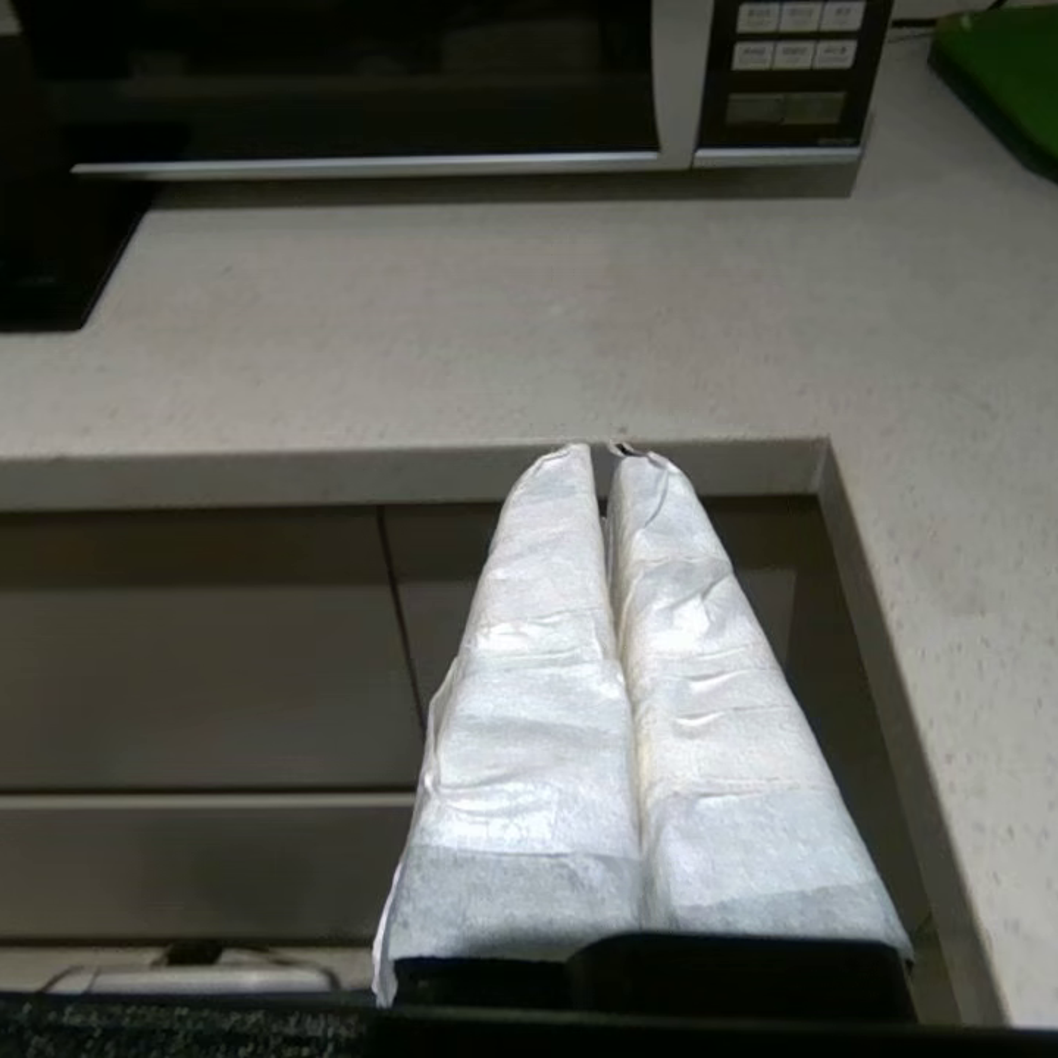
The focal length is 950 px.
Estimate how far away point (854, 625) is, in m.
0.414
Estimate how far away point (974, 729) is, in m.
0.347
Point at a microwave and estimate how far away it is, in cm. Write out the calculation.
Location: (387, 81)
Opposite edges: (43, 90), (870, 90)
Span in the image = 870 − 43 = 827 px
True span ≈ 47.4 cm
Depth = focal length × true span ÷ span in the image = 950 × 47.4 ÷ 827 = 54.4 cm
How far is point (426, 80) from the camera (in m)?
0.539
